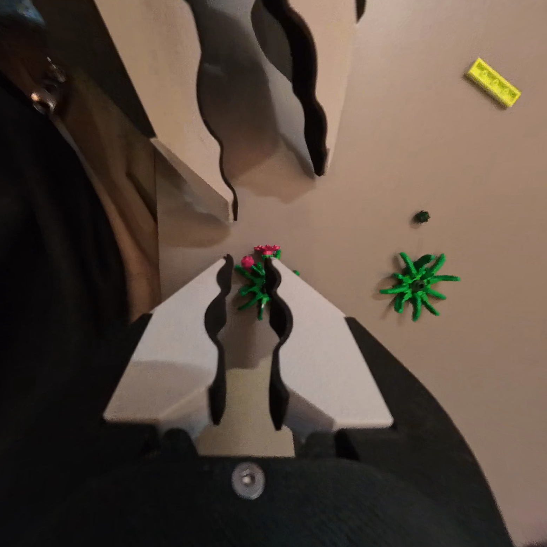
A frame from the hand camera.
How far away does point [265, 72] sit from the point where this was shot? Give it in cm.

15.7

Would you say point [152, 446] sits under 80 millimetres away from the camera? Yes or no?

Yes.

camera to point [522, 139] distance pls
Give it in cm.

18.1

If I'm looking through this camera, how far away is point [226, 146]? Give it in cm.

16.3

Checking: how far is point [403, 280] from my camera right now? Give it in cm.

18.6

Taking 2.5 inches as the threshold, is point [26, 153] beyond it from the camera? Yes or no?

Yes.

